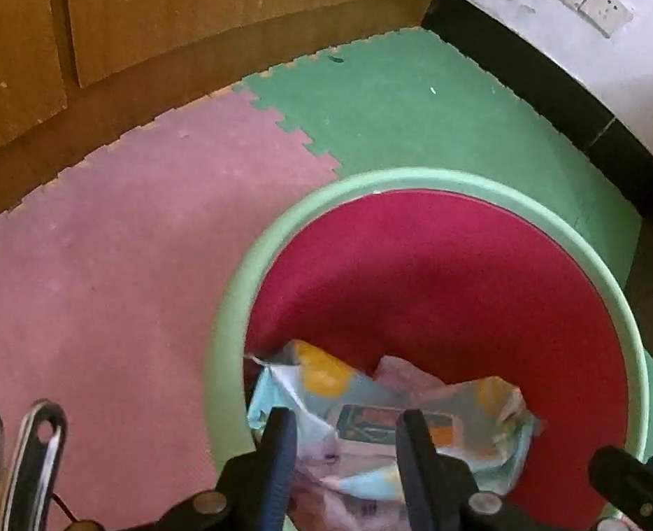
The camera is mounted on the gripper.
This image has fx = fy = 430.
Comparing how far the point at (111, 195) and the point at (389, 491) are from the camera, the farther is the point at (111, 195).
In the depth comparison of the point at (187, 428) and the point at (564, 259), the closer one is the point at (564, 259).
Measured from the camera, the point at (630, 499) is 10cm away.
